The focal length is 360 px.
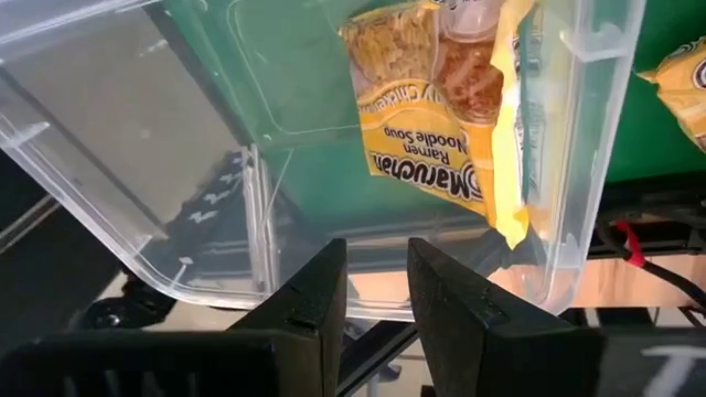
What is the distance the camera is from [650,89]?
0.230 meters

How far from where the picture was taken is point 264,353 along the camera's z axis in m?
0.035

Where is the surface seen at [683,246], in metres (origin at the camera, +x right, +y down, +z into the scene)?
(0.276, 0.040, 0.296)

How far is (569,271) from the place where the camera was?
16.3cm

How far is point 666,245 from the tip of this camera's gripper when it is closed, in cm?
31.8

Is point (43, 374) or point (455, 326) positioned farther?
point (455, 326)

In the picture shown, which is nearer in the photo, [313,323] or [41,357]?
[41,357]

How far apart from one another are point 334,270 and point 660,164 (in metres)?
0.295

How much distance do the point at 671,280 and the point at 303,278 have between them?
1.233ft

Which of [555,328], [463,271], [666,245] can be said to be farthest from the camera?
[666,245]

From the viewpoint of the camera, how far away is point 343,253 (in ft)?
0.307

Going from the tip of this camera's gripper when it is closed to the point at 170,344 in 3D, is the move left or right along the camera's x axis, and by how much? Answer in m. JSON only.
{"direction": "left", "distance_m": 0.028}

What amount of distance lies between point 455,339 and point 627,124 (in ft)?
0.846

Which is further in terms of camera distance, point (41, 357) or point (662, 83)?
point (662, 83)

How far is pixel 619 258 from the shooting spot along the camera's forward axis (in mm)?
315

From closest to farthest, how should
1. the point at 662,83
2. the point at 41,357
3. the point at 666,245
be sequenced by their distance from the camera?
the point at 41,357 → the point at 662,83 → the point at 666,245

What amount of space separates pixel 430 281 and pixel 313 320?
3.6cm

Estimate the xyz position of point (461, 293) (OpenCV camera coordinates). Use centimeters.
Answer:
(2.2, 1.9, 7.2)

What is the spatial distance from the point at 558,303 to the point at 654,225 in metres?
0.194

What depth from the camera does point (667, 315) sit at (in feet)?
1.168

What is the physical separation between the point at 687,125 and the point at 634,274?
0.166 metres

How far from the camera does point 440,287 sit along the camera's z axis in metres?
0.080

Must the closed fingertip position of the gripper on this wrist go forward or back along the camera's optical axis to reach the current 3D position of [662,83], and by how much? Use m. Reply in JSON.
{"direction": "forward", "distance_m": 0.111}

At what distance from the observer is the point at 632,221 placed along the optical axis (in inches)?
11.50

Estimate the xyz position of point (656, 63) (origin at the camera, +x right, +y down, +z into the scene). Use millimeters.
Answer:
(188, -83, 219)

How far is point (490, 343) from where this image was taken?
0.060 metres

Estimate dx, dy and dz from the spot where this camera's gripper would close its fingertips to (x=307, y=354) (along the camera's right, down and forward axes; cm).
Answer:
(-1.6, 0.2, -6.1)
